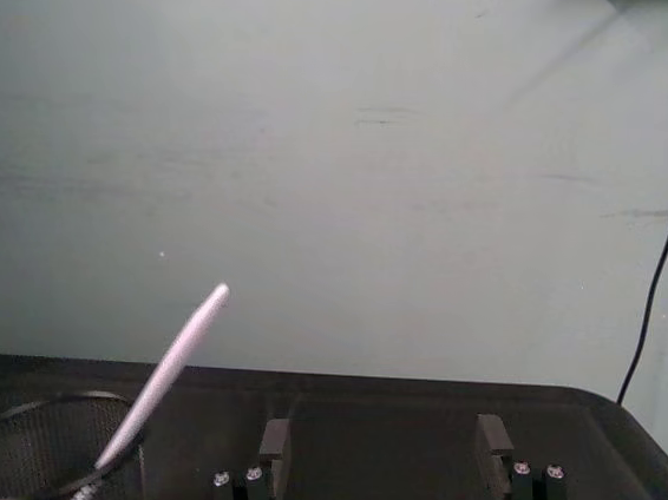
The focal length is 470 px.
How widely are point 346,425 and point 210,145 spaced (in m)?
0.52

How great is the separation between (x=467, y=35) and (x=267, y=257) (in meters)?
0.47

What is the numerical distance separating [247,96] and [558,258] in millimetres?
572

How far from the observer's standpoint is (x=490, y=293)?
0.79m

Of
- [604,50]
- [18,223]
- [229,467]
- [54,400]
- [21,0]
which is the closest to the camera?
[54,400]

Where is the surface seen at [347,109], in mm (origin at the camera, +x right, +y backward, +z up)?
(22, -727, 219)

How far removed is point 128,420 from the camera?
0.23 meters

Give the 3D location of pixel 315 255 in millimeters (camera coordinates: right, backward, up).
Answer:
(-30, -792, -9)

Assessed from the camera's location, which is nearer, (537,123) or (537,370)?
(537,123)

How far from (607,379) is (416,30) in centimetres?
68.4

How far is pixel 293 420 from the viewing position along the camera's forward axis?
0.42 metres

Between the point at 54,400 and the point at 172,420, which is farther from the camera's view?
the point at 172,420

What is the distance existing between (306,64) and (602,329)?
0.67 meters

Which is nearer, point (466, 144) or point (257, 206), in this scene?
point (466, 144)

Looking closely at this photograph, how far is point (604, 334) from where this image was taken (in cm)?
78.9

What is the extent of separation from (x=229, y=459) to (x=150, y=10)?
25.91 inches

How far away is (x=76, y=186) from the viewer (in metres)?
0.80

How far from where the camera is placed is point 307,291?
0.81 metres

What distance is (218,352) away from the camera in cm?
85.5

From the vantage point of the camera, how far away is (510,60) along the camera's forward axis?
0.69 metres

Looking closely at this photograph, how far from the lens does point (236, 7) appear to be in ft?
2.30

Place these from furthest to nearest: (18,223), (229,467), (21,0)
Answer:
(18,223)
(21,0)
(229,467)

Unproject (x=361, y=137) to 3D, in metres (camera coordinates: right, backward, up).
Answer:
(0.044, -0.736, 0.178)
